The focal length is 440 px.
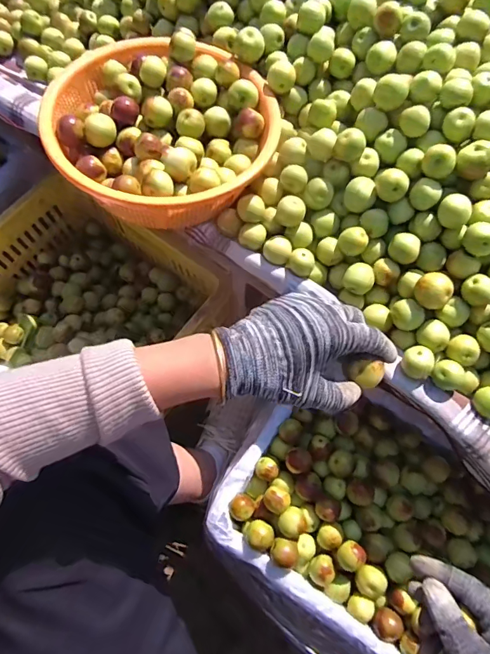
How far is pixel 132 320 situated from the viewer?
77.0 cm

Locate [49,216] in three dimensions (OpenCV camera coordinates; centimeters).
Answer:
(-34.6, -19.4, 78.1)

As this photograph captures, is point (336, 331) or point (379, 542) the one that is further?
point (379, 542)

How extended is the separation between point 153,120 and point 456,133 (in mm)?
342

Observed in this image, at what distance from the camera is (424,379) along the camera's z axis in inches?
18.67

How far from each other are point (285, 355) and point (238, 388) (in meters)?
0.042

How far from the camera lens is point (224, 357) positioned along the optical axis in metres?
0.323

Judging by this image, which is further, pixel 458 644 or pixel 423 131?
pixel 423 131

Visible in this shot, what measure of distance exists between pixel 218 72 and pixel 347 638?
2.350 ft

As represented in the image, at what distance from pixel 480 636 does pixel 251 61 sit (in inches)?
24.77

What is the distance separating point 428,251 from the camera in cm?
49.4

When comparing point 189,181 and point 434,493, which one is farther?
point 434,493

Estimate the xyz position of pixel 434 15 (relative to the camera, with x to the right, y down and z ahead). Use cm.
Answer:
(22.8, -37.5, 53.2)

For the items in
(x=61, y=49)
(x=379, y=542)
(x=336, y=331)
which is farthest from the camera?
(x=61, y=49)

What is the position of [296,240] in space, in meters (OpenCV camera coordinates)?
(0.060, -0.101, 0.521)

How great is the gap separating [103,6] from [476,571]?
3.104 feet

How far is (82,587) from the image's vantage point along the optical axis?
0.401 meters

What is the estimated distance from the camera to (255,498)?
60.6cm

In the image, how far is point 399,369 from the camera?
48.2 cm

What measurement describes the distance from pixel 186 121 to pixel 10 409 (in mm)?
377

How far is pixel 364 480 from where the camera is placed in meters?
0.590

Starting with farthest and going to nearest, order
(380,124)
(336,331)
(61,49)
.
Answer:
(61,49) → (380,124) → (336,331)

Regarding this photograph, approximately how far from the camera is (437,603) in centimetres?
35.3
